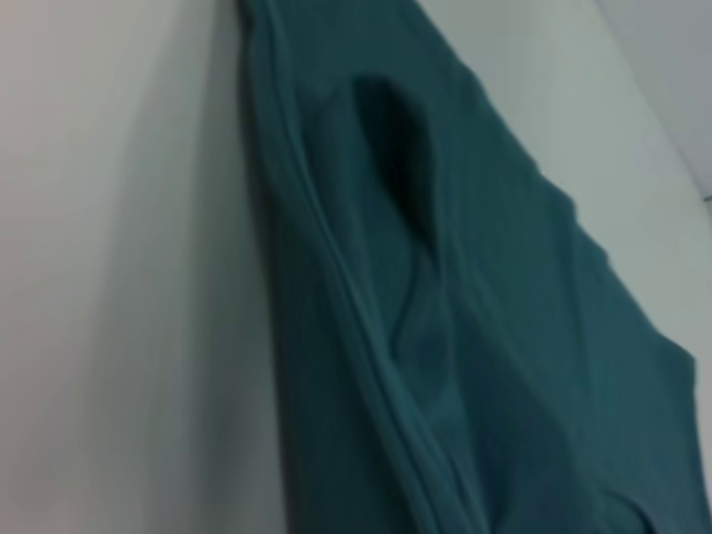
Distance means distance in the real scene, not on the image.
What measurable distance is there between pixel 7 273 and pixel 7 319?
11 mm

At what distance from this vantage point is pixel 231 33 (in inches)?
11.77

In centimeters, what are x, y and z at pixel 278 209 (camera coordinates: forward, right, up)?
(27.4, -2.4, 1.8)

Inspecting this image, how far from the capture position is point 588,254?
579mm

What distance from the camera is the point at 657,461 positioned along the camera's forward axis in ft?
1.821

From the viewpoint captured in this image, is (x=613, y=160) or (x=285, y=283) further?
(x=613, y=160)

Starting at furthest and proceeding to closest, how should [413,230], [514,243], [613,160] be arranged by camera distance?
1. [613,160]
2. [514,243]
3. [413,230]

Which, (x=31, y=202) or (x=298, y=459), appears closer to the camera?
(x=31, y=202)

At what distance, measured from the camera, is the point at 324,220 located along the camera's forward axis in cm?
26.2

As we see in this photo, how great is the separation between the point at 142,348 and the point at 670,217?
0.784 meters

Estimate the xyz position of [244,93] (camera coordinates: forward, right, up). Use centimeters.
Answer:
(29.3, -3.7, 5.8)

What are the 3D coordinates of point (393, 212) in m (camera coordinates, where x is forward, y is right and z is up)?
(0.295, 0.013, 0.018)

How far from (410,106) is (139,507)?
156mm

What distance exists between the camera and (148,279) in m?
0.225

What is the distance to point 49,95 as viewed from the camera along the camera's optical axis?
0.712 feet

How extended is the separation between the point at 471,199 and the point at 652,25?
0.598m

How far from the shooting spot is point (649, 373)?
60.7 cm

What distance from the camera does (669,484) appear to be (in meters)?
0.560

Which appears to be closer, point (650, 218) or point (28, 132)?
point (28, 132)

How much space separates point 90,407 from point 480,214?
280mm

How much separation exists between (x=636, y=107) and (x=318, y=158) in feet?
2.420

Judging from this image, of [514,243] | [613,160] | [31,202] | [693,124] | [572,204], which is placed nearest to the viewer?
[31,202]

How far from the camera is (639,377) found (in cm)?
58.4
